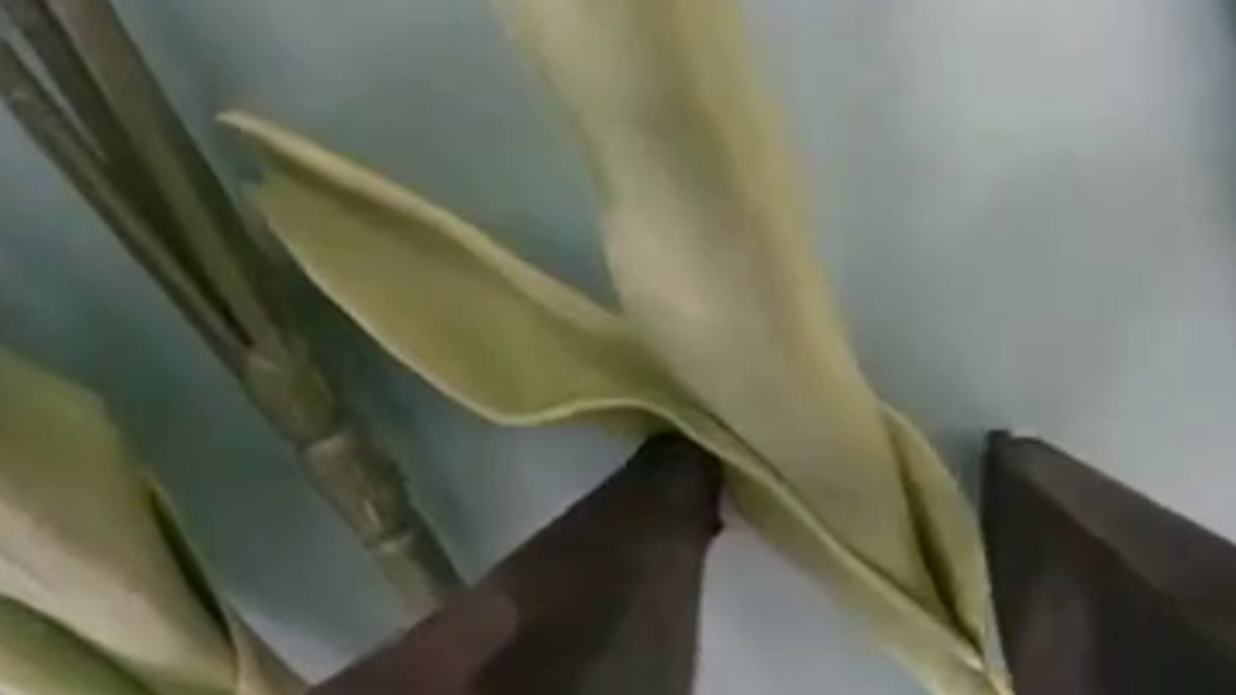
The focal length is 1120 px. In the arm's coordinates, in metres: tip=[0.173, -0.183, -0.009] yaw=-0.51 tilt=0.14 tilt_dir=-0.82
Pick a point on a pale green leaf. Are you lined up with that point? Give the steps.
Pale green leaf: at (673, 173)
Spot straight below the gripper: (850, 480)
Error right in the picture ≈ -0.016 m
Error up in the picture ≈ 0.036 m
Picture right, in the arm's axes = (cos(yaw), sin(yaw)) = (cos(-0.51), sin(-0.51)) = (0.873, -0.488)
Picture up, in the arm's axes = (-sin(yaw), cos(yaw)) = (0.488, 0.873)
Move = error right × picture right + error up × picture up = -0.016 × (0.873, -0.488) + 0.036 × (0.488, 0.873) = (0.004, 0.039) m
New position = tip + move = (0.173, -0.183) + (0.004, 0.039) = (0.177, -0.144) m
Distance to move = √(0.004² + 0.039²) = 0.039 m
Lined up (within 0.02 m)? 0.039 ≥ 0.02, so no
